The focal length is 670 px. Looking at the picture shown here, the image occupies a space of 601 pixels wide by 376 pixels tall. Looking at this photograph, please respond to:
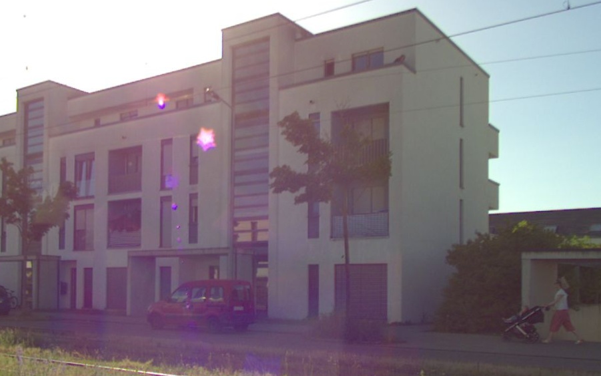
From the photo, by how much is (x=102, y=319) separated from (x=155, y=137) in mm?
9697

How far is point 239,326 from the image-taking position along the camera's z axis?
71.4 ft

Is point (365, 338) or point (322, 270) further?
point (322, 270)

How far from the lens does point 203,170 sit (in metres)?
31.7

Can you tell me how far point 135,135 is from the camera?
34.2 m

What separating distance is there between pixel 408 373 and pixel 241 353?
4.13 metres

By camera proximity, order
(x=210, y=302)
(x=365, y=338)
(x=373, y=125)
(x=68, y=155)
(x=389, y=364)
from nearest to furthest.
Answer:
(x=389, y=364)
(x=365, y=338)
(x=210, y=302)
(x=373, y=125)
(x=68, y=155)

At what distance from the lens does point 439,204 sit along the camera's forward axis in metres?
30.5

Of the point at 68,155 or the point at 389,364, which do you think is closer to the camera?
the point at 389,364

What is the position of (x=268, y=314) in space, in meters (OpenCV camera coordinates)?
(-1.38, 5.33, 28.81)

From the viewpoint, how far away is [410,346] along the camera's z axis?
18446 mm

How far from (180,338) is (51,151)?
861 inches

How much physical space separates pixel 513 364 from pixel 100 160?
87.0 ft

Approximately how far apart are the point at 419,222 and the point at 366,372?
56.4 ft

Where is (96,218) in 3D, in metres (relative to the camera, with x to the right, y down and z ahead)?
(-11.02, 1.51, 34.97)

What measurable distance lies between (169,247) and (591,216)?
5307 centimetres

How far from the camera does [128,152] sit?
34.9m

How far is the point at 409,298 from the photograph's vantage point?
88.1 feet

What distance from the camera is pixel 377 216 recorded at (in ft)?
89.5

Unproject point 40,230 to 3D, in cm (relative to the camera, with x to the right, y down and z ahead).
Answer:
(-1120, 165, 2744)

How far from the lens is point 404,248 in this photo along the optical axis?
26.7 metres

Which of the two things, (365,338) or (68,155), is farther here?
(68,155)

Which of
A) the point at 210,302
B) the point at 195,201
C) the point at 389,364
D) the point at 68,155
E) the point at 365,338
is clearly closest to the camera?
the point at 389,364
